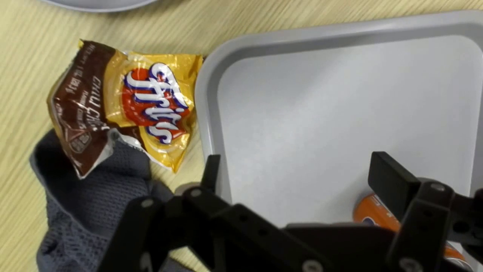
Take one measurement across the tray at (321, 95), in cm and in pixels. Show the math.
Real span ~ 19.3 cm
Opposite edges: (335, 25), (355, 203)
Apparent span = sqrt((355 - 335)**2 + (203 - 25)**2) = 179 px
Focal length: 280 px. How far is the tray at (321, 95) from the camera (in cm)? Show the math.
Depth = focal length * real span / apparent span = 280 * 19.3 / 179 = 30.2 cm
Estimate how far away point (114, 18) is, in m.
0.259
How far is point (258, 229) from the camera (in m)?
0.088
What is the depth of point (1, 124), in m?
0.282
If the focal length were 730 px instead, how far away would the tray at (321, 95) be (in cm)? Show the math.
Depth = focal length * real span / apparent span = 730 * 19.3 / 179 = 78.7 cm
